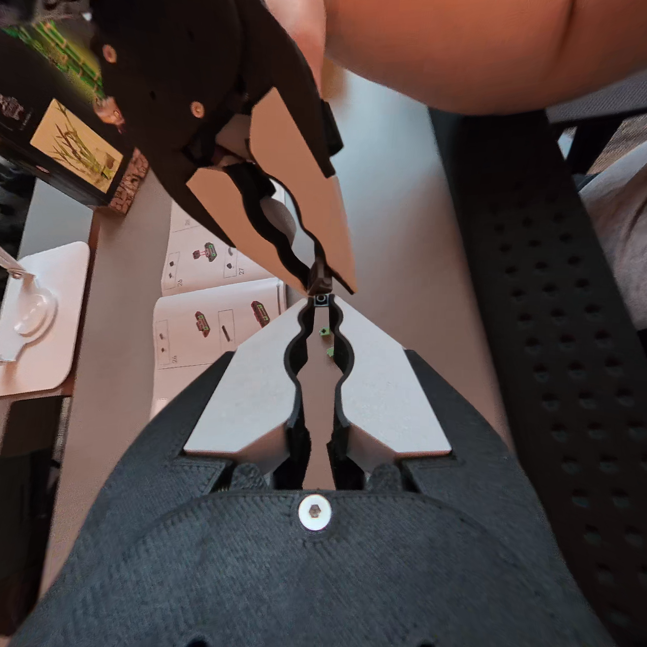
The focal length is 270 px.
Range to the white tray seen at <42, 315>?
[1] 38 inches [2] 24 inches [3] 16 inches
[3]
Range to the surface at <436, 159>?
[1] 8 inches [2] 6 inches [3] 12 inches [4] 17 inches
[3]
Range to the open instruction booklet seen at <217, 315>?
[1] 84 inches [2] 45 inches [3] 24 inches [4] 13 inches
[4]
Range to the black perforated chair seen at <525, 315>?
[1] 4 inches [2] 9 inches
[2]
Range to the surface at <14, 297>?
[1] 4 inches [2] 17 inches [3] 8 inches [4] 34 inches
[2]
